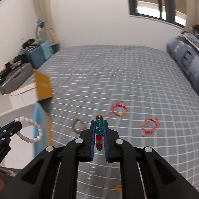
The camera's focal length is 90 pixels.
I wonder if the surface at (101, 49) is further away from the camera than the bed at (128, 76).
yes

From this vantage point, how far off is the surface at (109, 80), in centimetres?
57.1 cm

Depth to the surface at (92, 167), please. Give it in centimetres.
23.5 cm

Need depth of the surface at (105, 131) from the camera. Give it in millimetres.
91 mm

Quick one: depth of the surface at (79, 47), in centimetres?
102.5 cm

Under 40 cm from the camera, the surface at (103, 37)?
no

